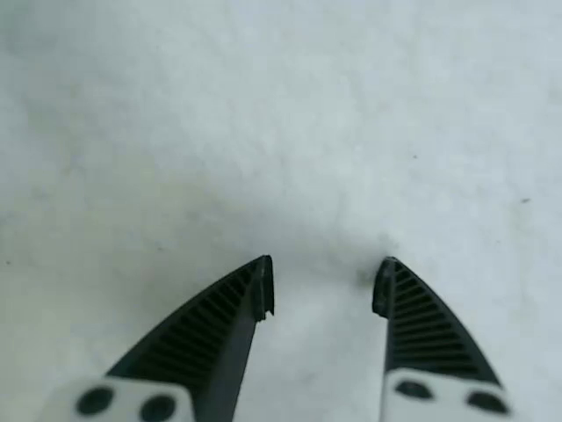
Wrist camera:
<question>How much more remote from the camera is the spot at (x=537, y=390) than the spot at (x=400, y=112)? Reply in plain English.</question>
<answer>Relative to the camera, the spot at (x=537, y=390) is deeper than the spot at (x=400, y=112) by 0.024 metres.</answer>
<question>Estimate how far the spot at (x=422, y=267) lies from the spot at (x=400, y=112) in the physical scene. Reply in plain English.</question>
<answer>The distance of the spot at (x=400, y=112) from the spot at (x=422, y=267) is about 0.046 metres.</answer>
<question>Could you tell me how far apart the spot at (x=531, y=215) and the spot at (x=537, y=390) really are? Reply in plain English.</question>
<answer>As the crow flies, the spot at (x=531, y=215) to the spot at (x=537, y=390) is 0.061 metres.</answer>
<question>Kindly provide the distance between the spot at (x=284, y=135) and the spot at (x=82, y=51). Reply in plain English.</question>
<answer>The straight-line distance between the spot at (x=284, y=135) and the spot at (x=82, y=51) is 0.057 metres.</answer>
<question>Along the viewing direction, how far away is the spot at (x=531, y=215)? Reply in plain English.</question>
<answer>From where the picture was taken, the spot at (x=531, y=215) is about 0.111 metres away.</answer>
<question>Tell me the distance from the viewpoint to the spot at (x=422, y=267). Reply in plain English.</question>
<answer>By my estimate, the spot at (x=422, y=267) is 0.117 metres from the camera.</answer>
